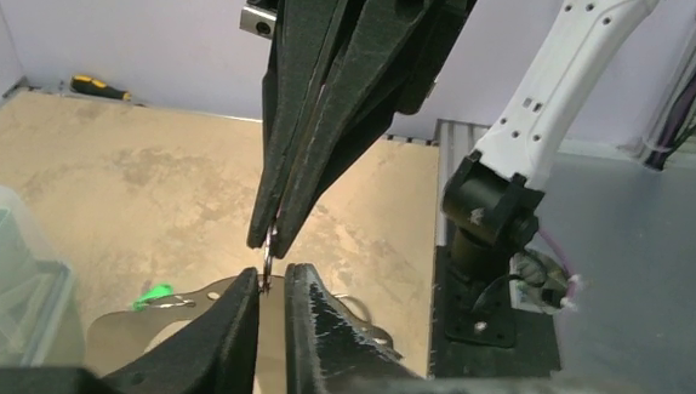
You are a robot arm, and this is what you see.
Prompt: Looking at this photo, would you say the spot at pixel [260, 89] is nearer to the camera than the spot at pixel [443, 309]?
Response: no

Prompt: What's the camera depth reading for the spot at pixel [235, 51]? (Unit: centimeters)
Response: 80.2 cm

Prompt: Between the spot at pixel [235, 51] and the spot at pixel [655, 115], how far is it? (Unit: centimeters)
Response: 61.5 cm

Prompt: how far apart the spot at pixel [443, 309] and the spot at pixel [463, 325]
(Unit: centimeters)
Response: 2.8 cm

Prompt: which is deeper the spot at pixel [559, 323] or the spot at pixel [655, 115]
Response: the spot at pixel [655, 115]

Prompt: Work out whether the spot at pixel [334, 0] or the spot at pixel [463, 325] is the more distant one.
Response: the spot at pixel [463, 325]

